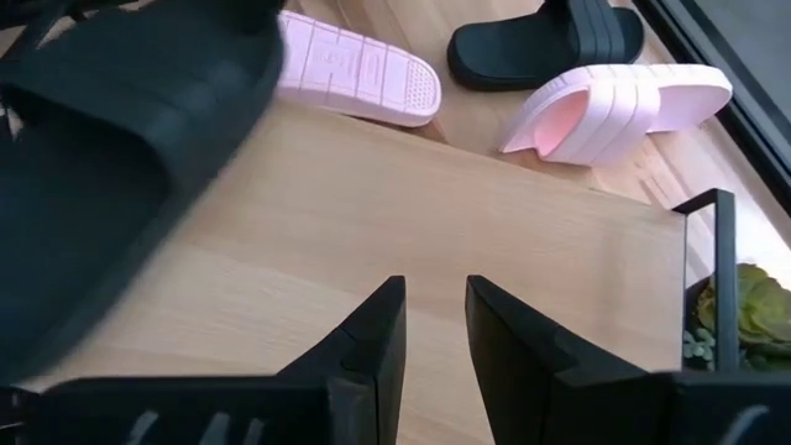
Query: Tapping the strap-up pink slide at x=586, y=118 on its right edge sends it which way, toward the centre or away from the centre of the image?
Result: toward the centre
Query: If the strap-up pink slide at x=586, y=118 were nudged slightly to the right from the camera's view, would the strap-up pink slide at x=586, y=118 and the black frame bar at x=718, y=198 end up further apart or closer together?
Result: closer together
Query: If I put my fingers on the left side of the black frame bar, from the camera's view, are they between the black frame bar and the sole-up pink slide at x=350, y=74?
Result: yes
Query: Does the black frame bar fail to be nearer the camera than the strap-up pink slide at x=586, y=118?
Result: no
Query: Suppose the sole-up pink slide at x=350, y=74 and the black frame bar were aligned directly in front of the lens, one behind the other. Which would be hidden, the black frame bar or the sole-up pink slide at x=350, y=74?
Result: the sole-up pink slide
